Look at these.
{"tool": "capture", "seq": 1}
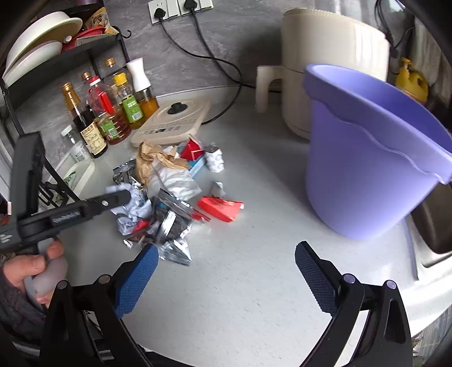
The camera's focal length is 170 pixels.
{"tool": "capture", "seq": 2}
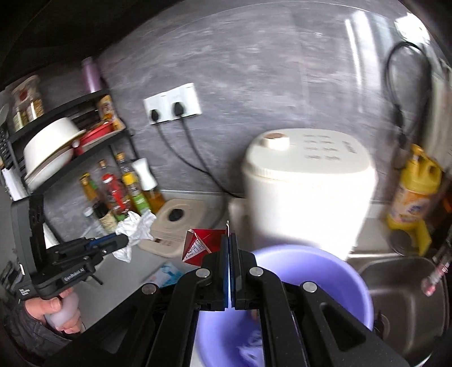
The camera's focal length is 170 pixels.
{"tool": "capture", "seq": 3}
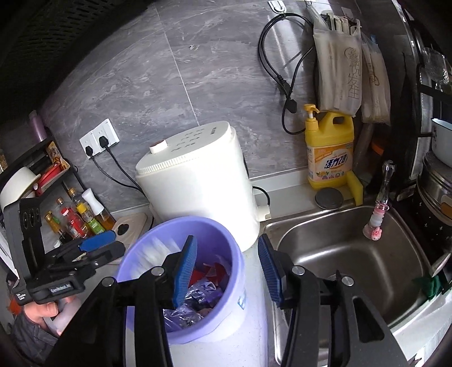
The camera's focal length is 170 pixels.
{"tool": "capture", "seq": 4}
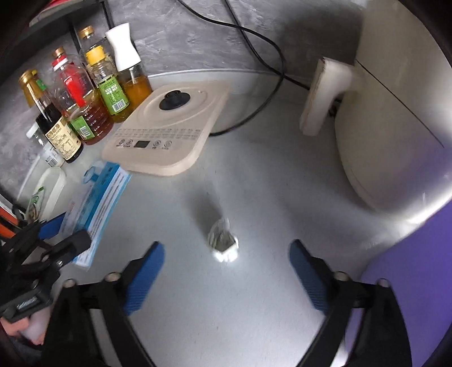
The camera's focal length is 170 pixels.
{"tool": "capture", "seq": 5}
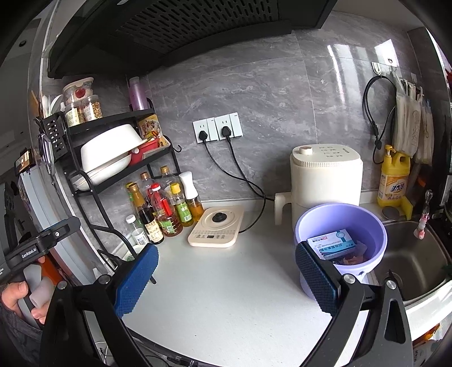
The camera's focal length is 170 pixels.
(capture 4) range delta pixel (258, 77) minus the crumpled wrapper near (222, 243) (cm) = 13.7
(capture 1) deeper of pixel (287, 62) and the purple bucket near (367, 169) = pixel (287, 62)
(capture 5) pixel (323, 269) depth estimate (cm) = 7.3
